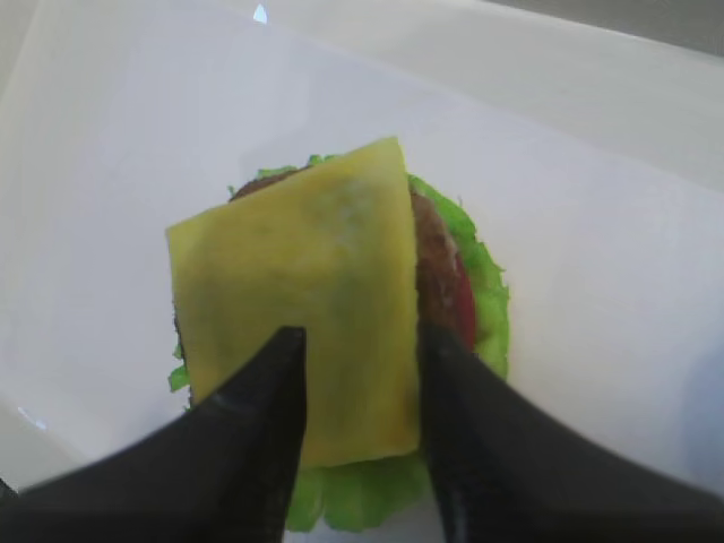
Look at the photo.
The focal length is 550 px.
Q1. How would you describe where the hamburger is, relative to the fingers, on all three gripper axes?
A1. Left by 0.5 cm, then up by 1.4 cm, then forward by 3.9 cm.

